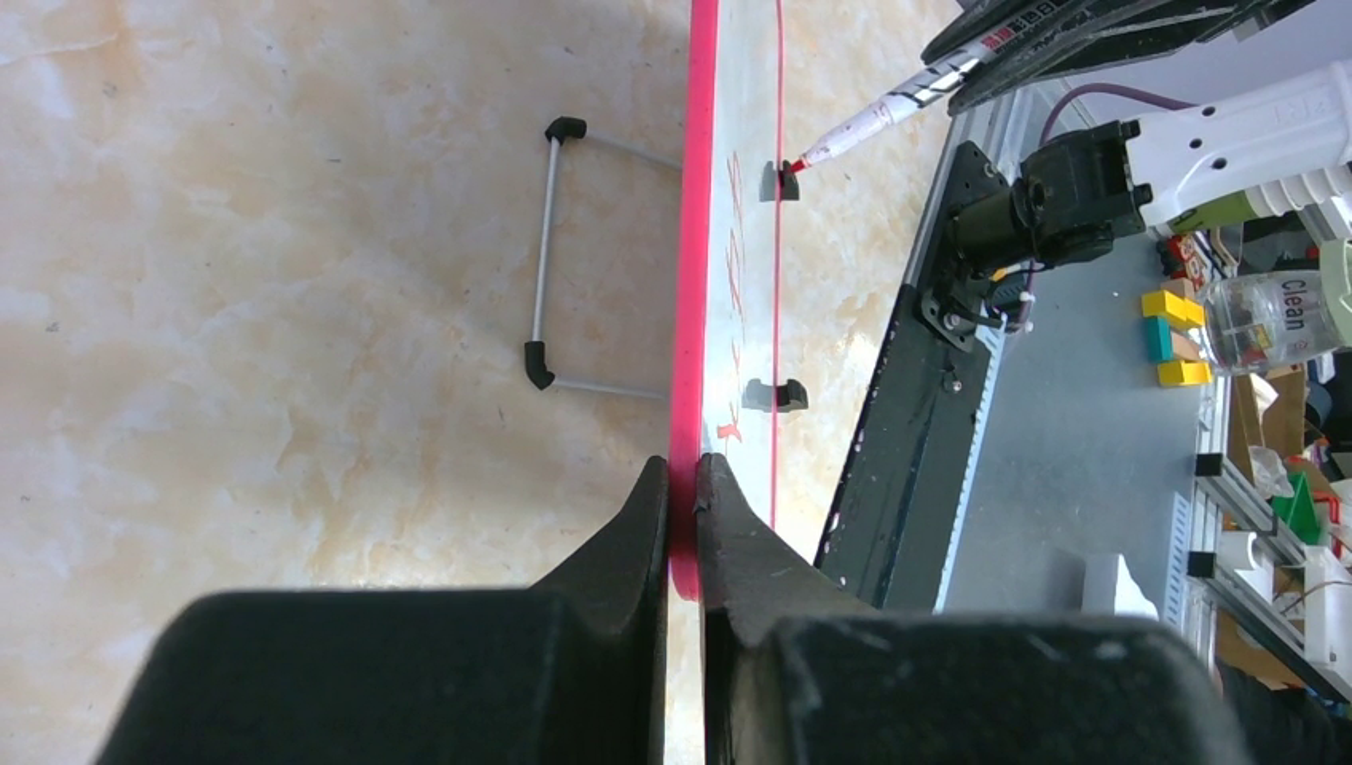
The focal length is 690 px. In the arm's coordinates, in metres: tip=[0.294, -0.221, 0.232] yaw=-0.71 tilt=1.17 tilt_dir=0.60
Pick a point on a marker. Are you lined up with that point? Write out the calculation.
Marker: at (946, 72)
Where the gripper would land if lowered vertically: (449, 507)
Offset right in the picture ≈ 0.082 m
Offset up in the picture ≈ 0.123 m
Picture right, in the arm's axes = (cos(yaw), sin(yaw)) = (cos(-0.71), sin(-0.71)) = (0.758, -0.652)
Picture up, in the arm's axes = (-sin(yaw), cos(yaw)) = (0.652, 0.758)
Move = offset right × picture right + offset up × picture up = 0.082 × (0.758, -0.652) + 0.123 × (0.652, 0.758) = (0.142, 0.040) m
Target = tip + move = (0.294, -0.221) + (0.142, 0.040) = (0.436, -0.181) m
Distance to move = √(0.142² + 0.040²) = 0.148 m
Lined up (within 0.02 m)? 0.148 ≥ 0.02, so no
